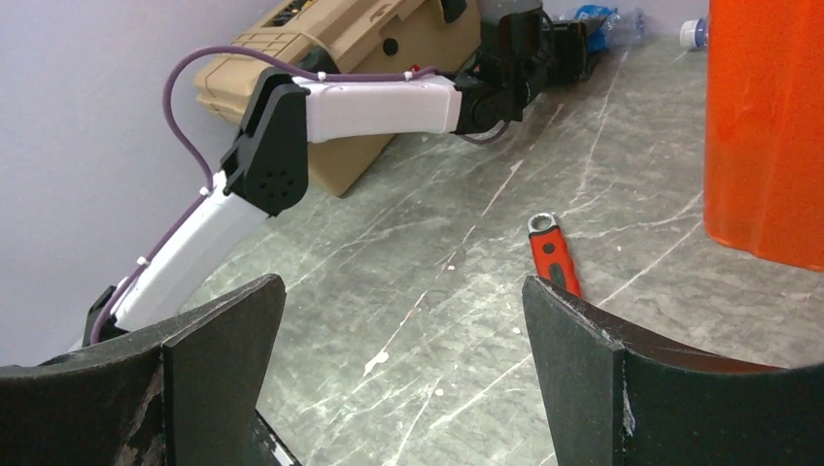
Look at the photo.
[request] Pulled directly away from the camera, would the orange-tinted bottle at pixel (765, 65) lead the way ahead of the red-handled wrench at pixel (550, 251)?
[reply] no
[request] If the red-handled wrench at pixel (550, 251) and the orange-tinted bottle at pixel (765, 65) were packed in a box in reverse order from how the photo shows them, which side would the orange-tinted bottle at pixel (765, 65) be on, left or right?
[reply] left
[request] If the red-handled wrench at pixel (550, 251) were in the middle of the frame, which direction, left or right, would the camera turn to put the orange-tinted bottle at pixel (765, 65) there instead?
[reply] right
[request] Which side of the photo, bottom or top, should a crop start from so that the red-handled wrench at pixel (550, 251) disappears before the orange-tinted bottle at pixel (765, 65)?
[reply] bottom
